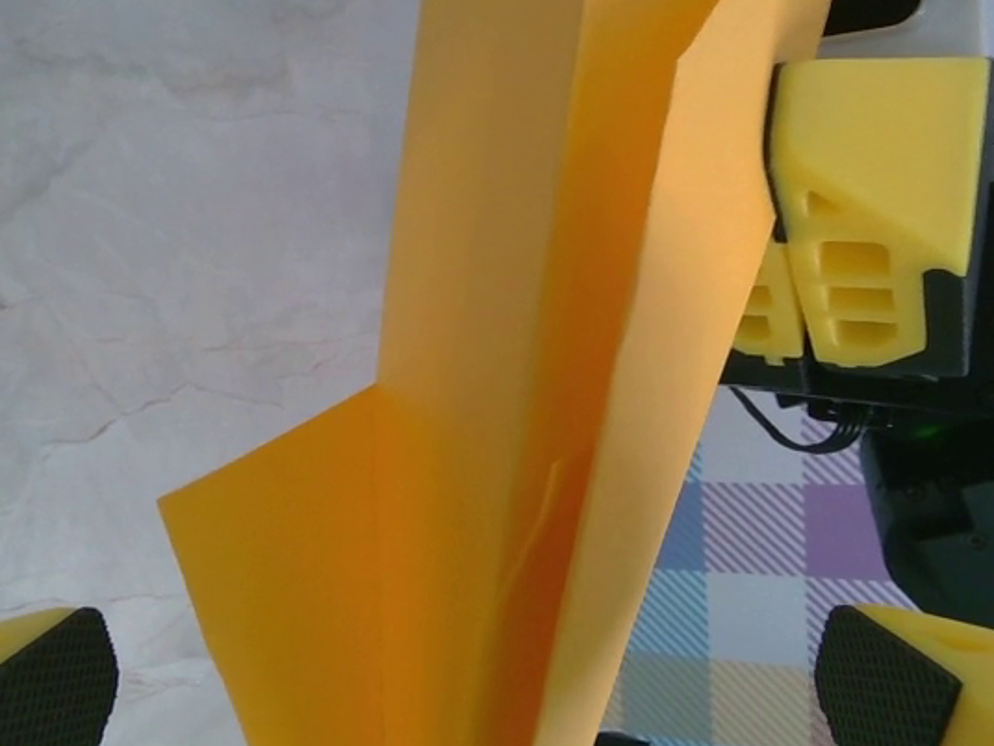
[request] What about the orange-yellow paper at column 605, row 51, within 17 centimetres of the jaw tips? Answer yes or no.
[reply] Yes.
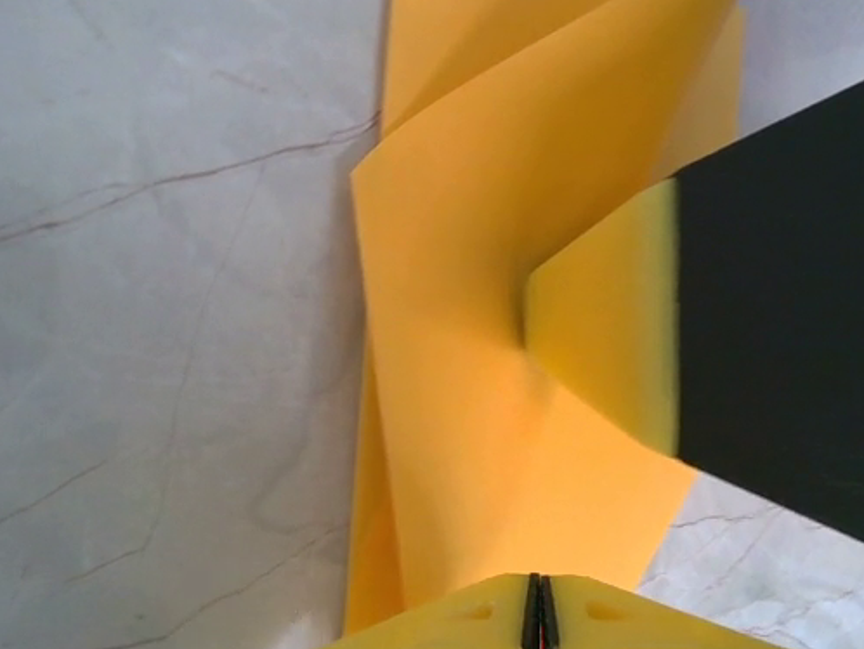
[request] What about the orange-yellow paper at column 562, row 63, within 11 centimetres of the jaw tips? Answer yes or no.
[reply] Yes.
